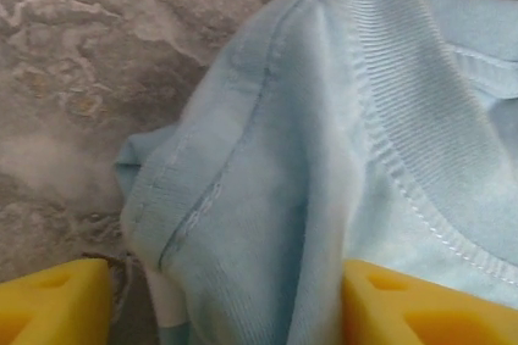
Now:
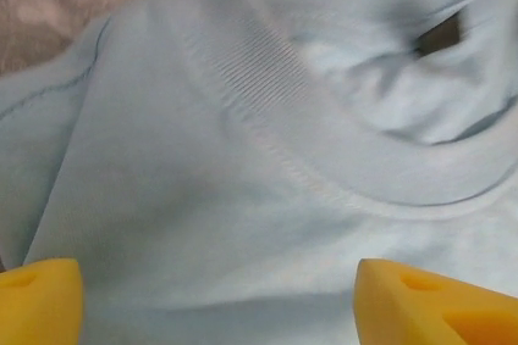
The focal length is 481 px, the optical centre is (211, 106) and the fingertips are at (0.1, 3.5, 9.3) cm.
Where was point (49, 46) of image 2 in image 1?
[169, 67]
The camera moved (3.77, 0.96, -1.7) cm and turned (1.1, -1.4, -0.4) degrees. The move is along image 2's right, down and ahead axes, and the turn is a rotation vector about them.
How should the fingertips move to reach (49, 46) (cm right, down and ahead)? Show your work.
Match in image 1: (169, 67)
Lens distortion: small
With the camera's turn undone = (169, 67) rotated by (-1.1, 1.4, 0.4) degrees = (181, 76)
Parallax in x = 181 - 49 = 132 px
Pixels from centre = 181 - 211 = -30 px
Depth = (focal length * move right - pixels from centre * move ahead) / parallax = (481 * 3.77 - (-30) * (-1.7)) / 132 = (1813.37 - 51) / 132 = 1762.37 / 132 = 13.4 cm
Right of the camera = (x - centre x) * depth / focal length = (49 - 211) * 13.4 / 481 = -4.5 cm
Down from the camera = (y - centre y) * depth / focal length = (46 - 106) * 13.4 / 481 = -1.7 cm
Offset = (right, down, depth) - fingertips = (-4.5, -1.7, 13.4) - (0.1, 3.5, 9.3) = (-4.6, -5.2, 4.1) cm
Between the fingers? no
